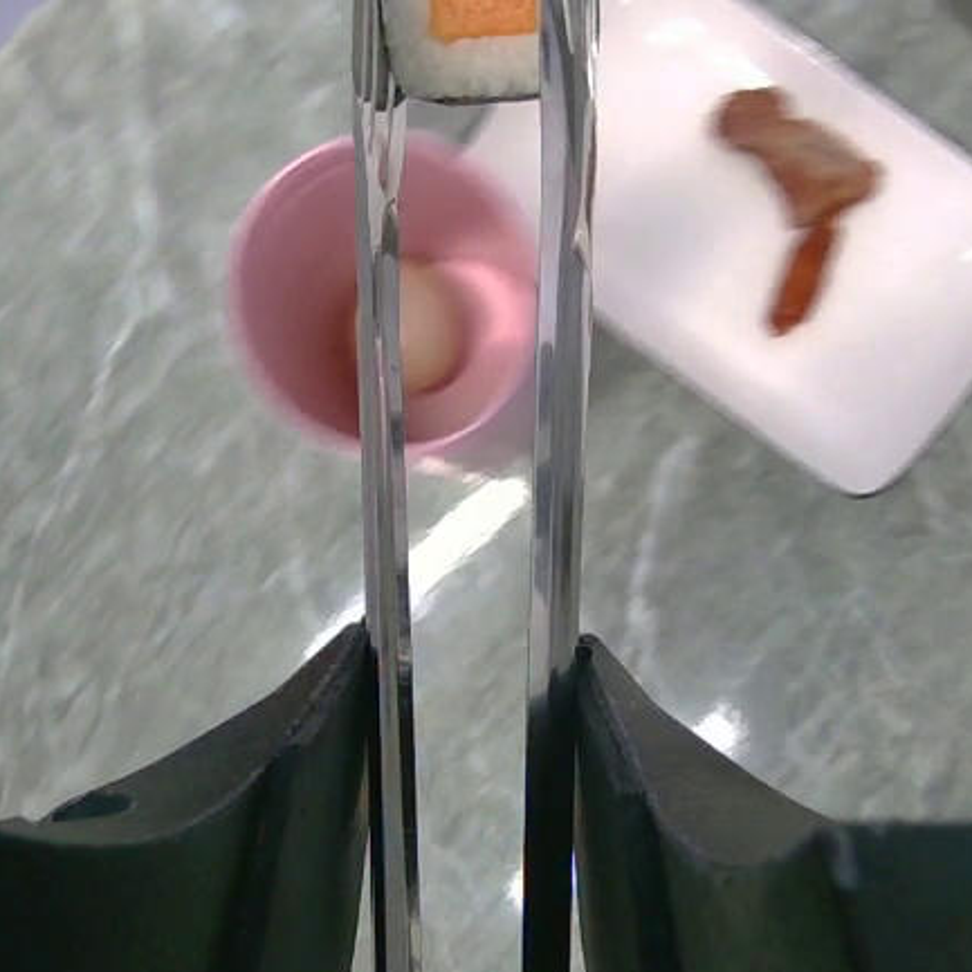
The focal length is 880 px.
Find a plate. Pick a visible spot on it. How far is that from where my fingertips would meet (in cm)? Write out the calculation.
Where the fingertips would meet: pixel (478, 649), depth ~ 14.9 cm
Plate: pixel (948, 259), depth ~ 40.4 cm
Forward = object depth - fingertip depth = 40.4 - 14.9 = 25.5 cm
Right of the fingertips ~ 20.8 cm
Down from the fingertips ~ -15.0 cm
Straight-line distance = sqrt(forward**2 + right**2 + down**2) = sqrt(25.5**2 + 20.8**2 + (-15.0)**2) = 36.2 cm
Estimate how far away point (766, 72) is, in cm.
40.2
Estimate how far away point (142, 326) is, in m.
0.45
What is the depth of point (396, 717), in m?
0.14
